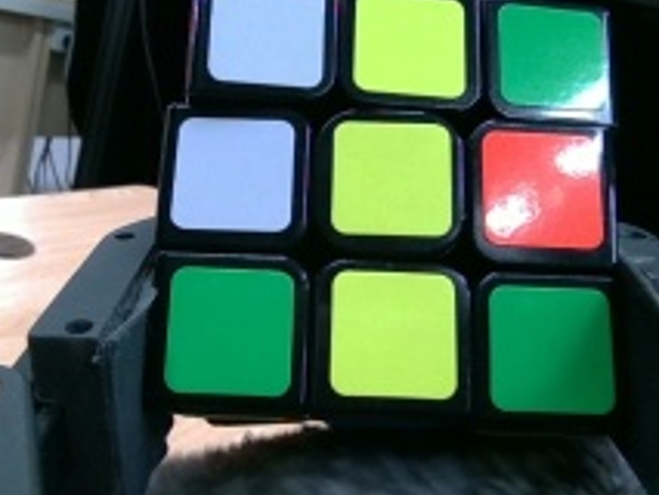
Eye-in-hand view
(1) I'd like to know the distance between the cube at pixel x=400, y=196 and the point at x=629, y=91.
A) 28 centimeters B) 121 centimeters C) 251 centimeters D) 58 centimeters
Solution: B
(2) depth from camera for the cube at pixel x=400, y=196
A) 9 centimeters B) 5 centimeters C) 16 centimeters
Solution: A
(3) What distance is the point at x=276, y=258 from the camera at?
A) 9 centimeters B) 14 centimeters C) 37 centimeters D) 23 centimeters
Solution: A
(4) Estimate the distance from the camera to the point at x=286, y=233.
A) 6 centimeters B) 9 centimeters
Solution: B
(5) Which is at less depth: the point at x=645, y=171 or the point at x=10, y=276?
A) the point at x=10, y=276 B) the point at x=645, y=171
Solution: A
